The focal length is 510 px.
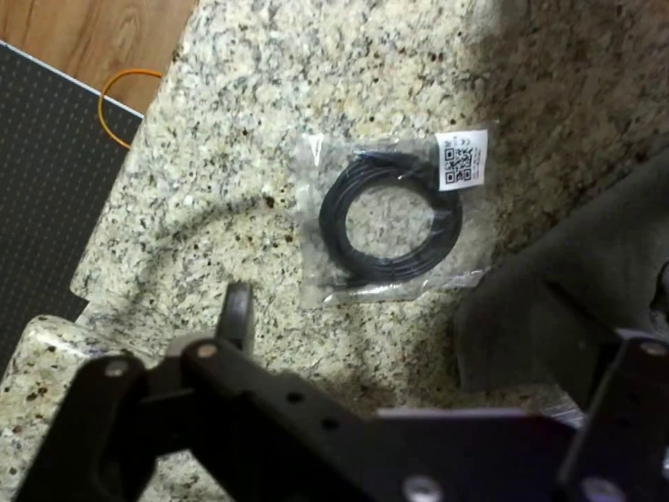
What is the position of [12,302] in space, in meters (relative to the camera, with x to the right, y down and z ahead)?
(-0.923, 0.149, 1.408)

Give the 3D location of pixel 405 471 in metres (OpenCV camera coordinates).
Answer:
(0.010, 0.031, 0.072)

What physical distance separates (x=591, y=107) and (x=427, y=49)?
166mm

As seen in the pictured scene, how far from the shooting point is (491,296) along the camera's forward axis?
1.688 feet

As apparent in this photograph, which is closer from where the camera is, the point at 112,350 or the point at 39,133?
the point at 112,350

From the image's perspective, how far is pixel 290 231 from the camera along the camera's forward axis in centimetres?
48.1

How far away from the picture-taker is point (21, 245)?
1352mm

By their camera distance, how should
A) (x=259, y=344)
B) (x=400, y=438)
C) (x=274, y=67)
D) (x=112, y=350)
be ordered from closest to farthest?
(x=400, y=438), (x=112, y=350), (x=274, y=67), (x=259, y=344)

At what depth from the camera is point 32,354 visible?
381 mm

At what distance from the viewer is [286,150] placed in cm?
45.9

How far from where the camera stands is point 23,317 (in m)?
1.429

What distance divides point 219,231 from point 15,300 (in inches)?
48.87

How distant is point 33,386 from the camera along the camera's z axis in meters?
0.389

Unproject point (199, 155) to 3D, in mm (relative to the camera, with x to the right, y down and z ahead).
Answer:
(-124, -88, 462)

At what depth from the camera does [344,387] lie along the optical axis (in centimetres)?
55.4

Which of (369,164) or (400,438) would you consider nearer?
(400,438)

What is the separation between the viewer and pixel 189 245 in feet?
1.579

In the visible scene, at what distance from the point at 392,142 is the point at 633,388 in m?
0.377

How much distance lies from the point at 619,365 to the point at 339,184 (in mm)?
366

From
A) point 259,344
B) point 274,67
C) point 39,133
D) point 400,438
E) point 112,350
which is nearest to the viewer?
point 400,438

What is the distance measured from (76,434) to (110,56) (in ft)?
4.389

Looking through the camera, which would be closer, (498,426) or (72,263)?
(498,426)

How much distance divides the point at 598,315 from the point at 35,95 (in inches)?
51.23
